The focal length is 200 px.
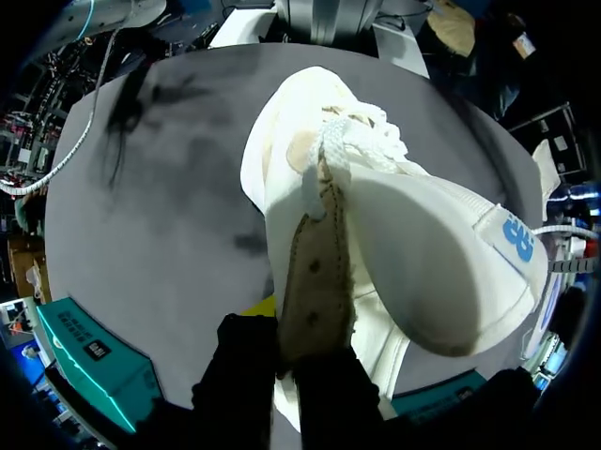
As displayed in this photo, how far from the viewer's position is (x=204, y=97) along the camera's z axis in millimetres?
241

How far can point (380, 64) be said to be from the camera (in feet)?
0.777

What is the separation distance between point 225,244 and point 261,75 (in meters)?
0.257

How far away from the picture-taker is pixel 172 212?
242 mm

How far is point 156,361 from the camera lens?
0.786ft

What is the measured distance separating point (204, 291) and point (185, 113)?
0.881 feet

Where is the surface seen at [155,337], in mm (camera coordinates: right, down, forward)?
(-242, 198, 240)

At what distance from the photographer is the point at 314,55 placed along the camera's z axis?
23.8 centimetres

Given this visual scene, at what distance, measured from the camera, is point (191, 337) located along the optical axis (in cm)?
24.0

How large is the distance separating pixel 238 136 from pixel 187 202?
0.367ft

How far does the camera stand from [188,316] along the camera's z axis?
24.1 centimetres

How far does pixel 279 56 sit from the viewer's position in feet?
0.783

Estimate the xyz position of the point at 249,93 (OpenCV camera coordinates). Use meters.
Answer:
(-0.066, -0.193, 0.240)

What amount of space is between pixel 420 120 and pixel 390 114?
58 millimetres
